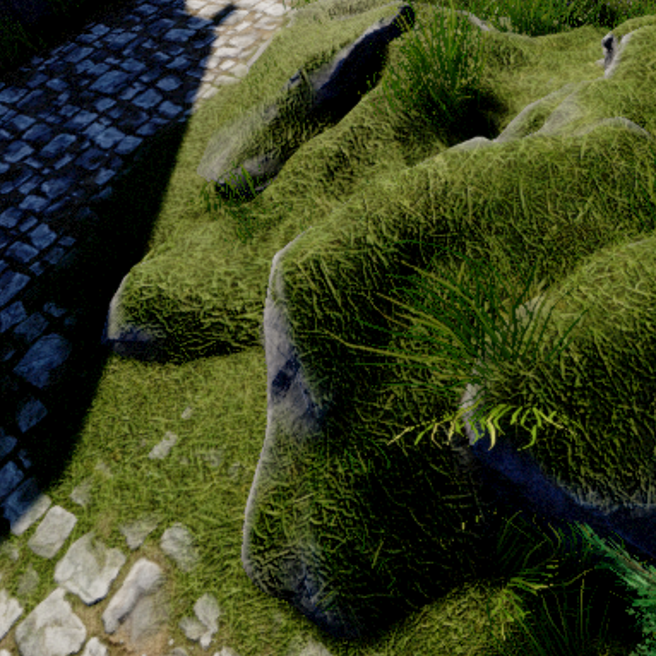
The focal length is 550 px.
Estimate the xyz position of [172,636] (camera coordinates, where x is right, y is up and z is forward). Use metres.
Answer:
(-0.77, -1.57, 3.05)

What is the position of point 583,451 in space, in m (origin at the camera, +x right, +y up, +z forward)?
(1.13, -0.54, 2.30)

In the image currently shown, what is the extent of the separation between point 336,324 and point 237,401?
1.22 m

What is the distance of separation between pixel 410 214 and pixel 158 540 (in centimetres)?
235

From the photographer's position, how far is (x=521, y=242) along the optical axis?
285 centimetres

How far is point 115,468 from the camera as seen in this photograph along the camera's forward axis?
3787mm

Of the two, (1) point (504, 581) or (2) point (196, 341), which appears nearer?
(1) point (504, 581)

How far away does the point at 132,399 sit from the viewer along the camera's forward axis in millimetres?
4079

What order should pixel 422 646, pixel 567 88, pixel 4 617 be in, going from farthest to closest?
pixel 567 88 → pixel 4 617 → pixel 422 646

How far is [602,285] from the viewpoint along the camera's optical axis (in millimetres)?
2627

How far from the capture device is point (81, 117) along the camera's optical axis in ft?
21.4

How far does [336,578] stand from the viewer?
272cm

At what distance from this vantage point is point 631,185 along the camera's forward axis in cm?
292

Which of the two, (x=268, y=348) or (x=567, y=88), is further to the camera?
(x=567, y=88)

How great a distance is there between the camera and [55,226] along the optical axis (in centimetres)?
551

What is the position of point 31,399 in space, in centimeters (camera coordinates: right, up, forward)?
(-210, -50, 439)

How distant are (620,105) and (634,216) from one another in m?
0.98

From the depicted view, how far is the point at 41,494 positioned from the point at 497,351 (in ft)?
10.0

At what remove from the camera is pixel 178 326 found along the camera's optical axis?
4.17 metres

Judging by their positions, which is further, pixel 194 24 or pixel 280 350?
pixel 194 24

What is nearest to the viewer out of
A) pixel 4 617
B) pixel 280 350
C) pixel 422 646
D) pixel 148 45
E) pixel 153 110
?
pixel 422 646

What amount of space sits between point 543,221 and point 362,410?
1.43 m

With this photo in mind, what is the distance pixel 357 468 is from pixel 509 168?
6.19 feet
